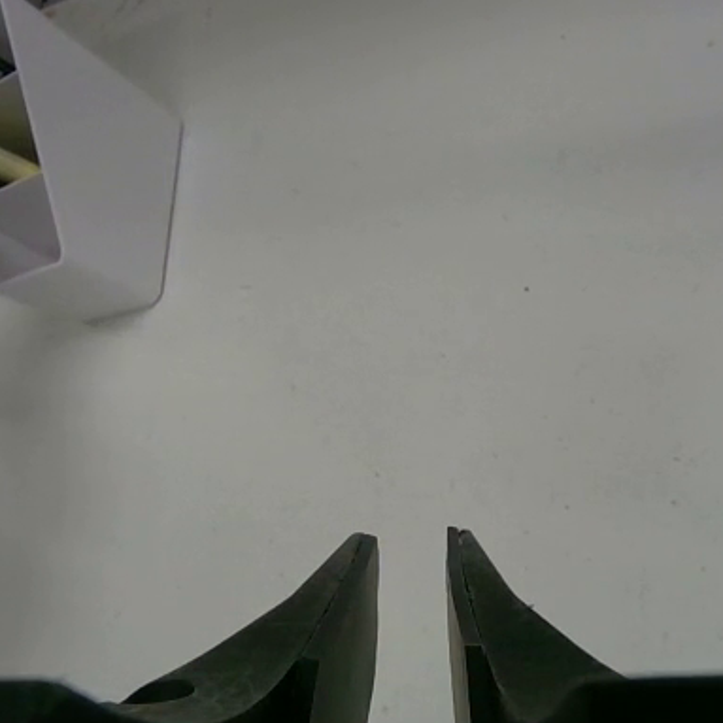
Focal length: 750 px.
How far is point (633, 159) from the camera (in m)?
0.334
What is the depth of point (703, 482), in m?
0.291
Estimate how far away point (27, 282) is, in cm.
45.1
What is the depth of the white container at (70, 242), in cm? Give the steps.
True span: about 17.0 cm
Opposite edges: (57, 29), (67, 316)
Apparent span = sqrt((67 - 57)^2 + (316 - 29)^2) = 287 px
Depth = focal length * true span / apparent span = 750 * 17.0 / 287 = 44.4 cm
